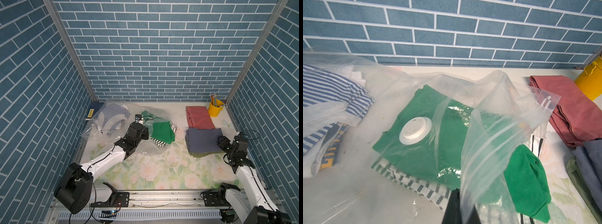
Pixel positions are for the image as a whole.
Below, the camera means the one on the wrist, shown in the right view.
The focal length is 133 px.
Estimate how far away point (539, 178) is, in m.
0.233
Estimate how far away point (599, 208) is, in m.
0.242
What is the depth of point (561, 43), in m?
0.505
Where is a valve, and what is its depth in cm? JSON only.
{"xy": [415, 130], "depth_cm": 24.0}
